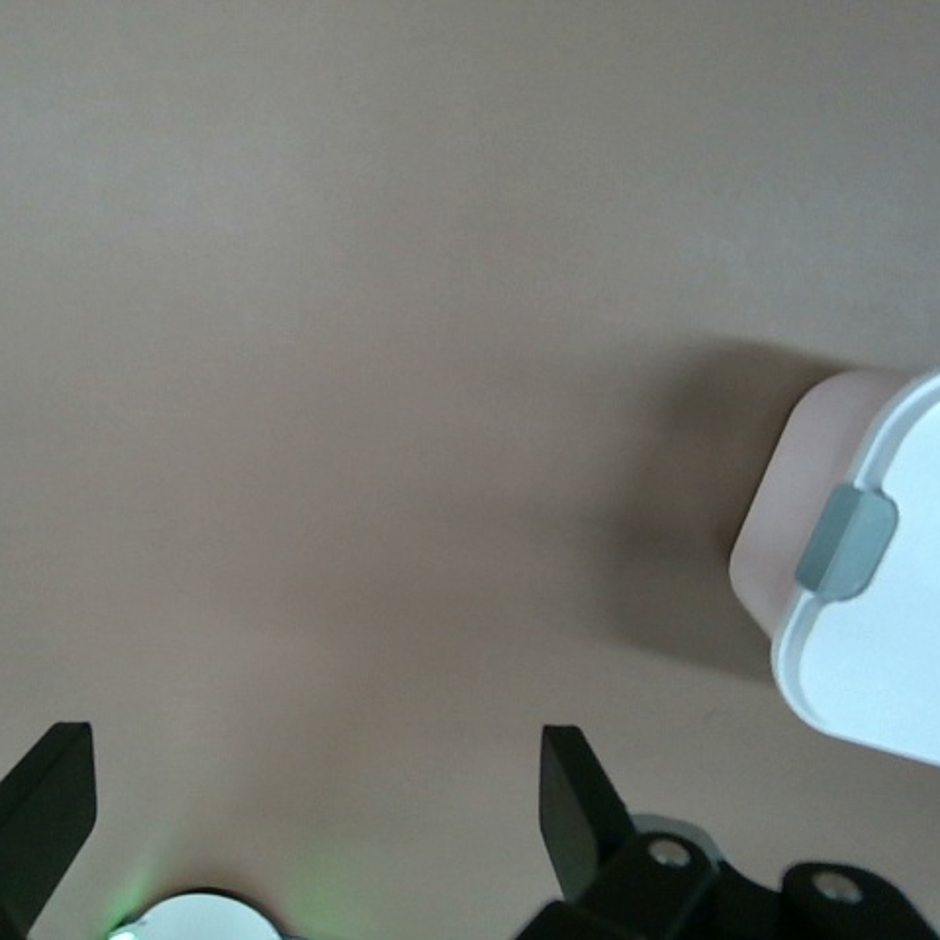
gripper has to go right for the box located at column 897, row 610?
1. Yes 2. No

1.

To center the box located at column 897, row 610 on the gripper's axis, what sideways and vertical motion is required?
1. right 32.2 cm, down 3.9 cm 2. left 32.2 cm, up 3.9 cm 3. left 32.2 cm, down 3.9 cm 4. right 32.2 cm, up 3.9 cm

1.

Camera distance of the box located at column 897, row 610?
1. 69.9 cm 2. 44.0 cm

2.

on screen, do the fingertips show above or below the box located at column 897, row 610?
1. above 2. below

2.

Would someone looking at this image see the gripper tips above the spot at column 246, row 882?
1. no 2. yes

2.

